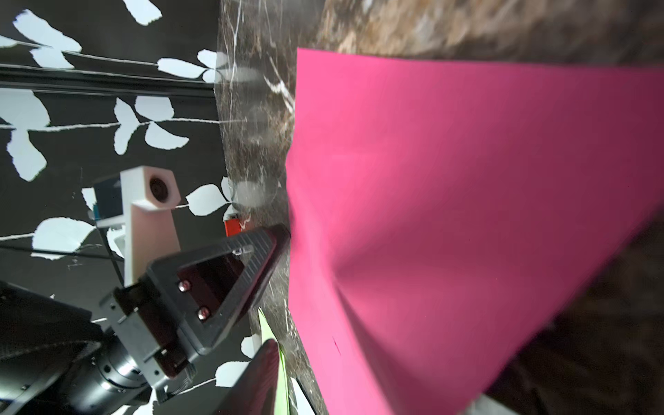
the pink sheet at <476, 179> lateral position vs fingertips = Right 3.4 centimetres
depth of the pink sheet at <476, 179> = 5.4 centimetres
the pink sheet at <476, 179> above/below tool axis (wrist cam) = Up 7.0 centimetres
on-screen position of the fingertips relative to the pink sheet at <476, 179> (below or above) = Below
